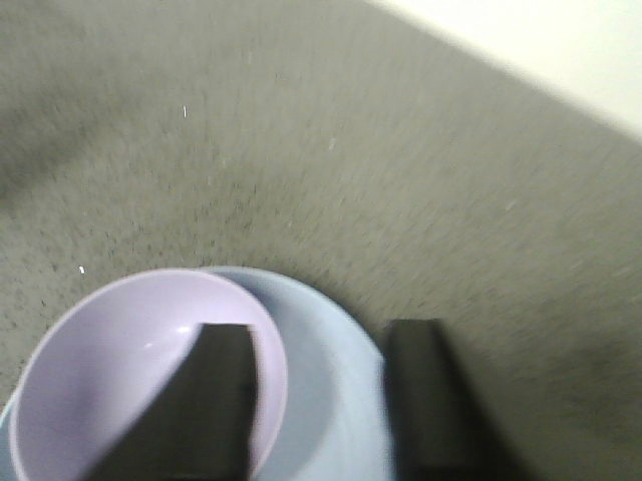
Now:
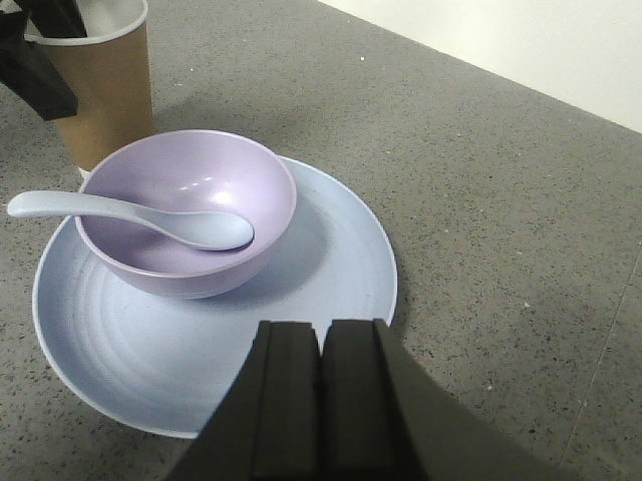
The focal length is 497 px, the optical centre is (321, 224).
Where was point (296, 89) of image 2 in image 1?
[306, 152]
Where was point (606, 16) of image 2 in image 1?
out of view
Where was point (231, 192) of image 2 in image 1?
hidden
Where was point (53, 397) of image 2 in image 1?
out of view
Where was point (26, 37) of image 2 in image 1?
out of view
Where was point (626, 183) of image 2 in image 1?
out of view
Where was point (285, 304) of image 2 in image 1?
out of view
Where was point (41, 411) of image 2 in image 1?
out of view
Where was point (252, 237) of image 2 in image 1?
hidden
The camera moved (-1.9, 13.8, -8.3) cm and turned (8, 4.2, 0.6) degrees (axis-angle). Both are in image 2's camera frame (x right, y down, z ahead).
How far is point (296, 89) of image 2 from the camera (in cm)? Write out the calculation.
Match in image 1: (306, 152)
Lens distortion: small
Without the rotation = (306, 152) rotated by (-8, -4.2, -0.6) degrees = (269, 222)
Disparity in y = 222 - 89 = 133 px
Pixels from centre = 222 - 224 = -2 px
Depth = (focal length * move down - pixels from centre * move ahead) / disparity = (497 * 13.8 - (-2) * (-8.3)) / 133 = (6858.6 - 16.6) / 133 = 6842 / 133 = 51.4 cm
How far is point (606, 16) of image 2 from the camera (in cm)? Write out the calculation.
Match in image 1: out of view, so can't triangulate
Estimated depth ~ 48.3 cm
